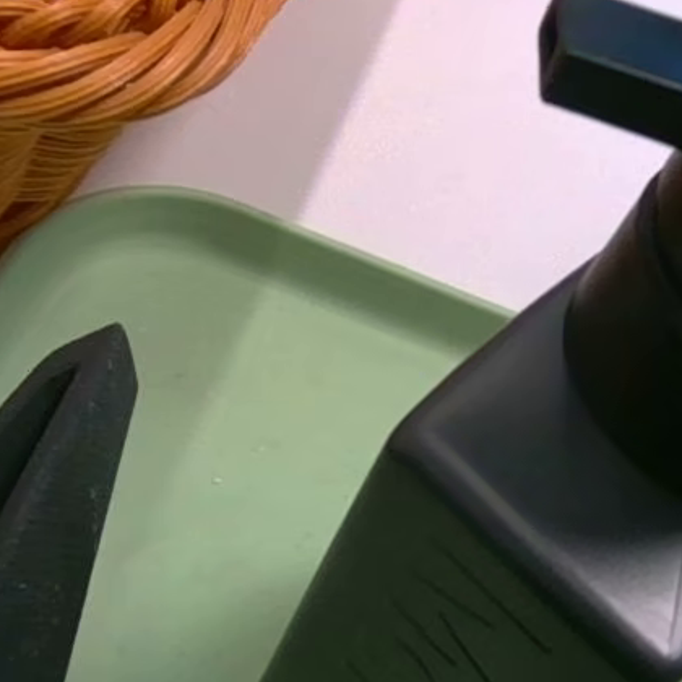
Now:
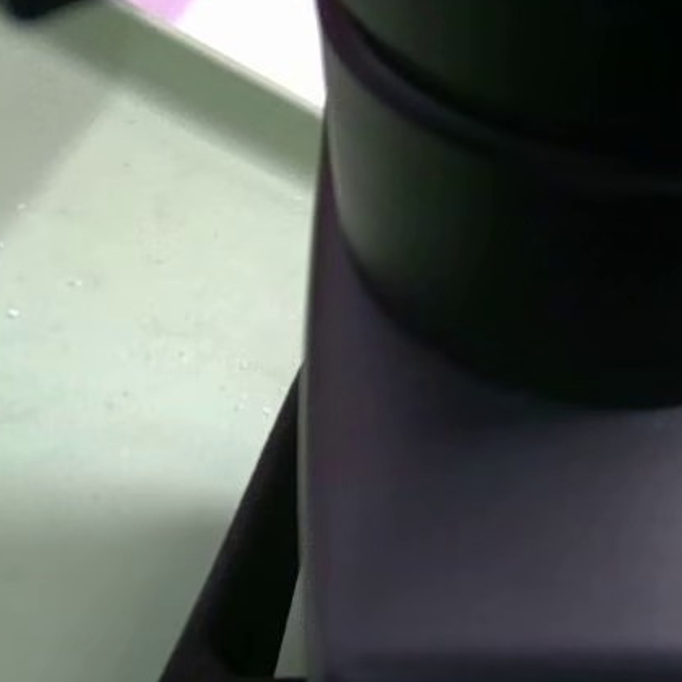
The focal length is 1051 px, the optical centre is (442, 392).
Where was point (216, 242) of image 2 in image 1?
[361, 400]
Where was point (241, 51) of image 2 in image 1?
[356, 229]
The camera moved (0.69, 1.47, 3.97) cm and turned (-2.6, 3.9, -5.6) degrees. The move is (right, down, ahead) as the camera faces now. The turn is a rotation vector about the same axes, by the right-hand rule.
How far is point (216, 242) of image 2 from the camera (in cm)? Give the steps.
Match in image 1: (361, 400)
Lens distortion: small
Without the rotation = (361, 400) rotated by (2.6, -3.9, 5.6) degrees = (290, 341)
Disparity in y = 341 - 242 = 99 px
Pixels from centre = 341 - 392 = -51 px
Depth = (focal length · move down - pixels from centre · move ahead) / disparity = (1051 · 1.47 - (-51) · 3.97) / 99 = (1544.97 - (-202.47)) / 99 = 1747.44 / 99 = 17.7 cm
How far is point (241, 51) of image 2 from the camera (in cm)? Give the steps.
Match in image 1: (356, 229)
Lens distortion: small
Without the rotation = (356, 229) rotated by (2.6, -3.9, 5.6) degrees = (302, 167)
Disparity in y = 167 - 51 = 116 px
Pixels from centre = 167 - 392 = -225 px
Depth = (focal length · move down - pixels from centre · move ahead) / disparity = (1051 · 1.47 - (-225) · 3.97) / 116 = (1544.97 - (-893.25)) / 116 = 2438.22 / 116 = 21.0 cm
